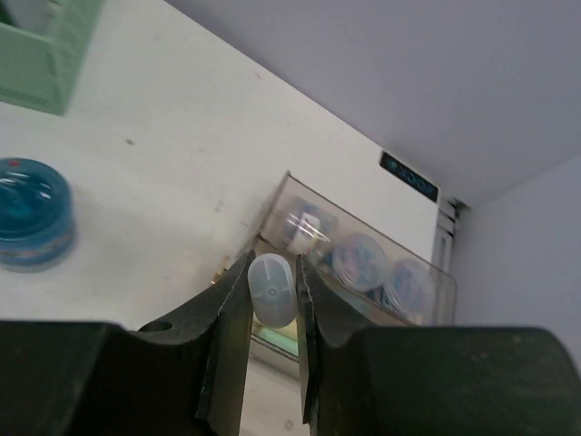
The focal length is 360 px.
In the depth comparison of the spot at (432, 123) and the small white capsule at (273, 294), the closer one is the small white capsule at (273, 294).
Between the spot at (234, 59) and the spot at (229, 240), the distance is 10.3 inches.
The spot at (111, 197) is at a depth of 13.1 inches.
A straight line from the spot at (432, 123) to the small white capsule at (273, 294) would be 17.9 inches long.
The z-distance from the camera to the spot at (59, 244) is 10.4 inches.
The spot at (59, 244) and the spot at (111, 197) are 3.1 inches apart.
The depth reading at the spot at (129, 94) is 15.2 inches.
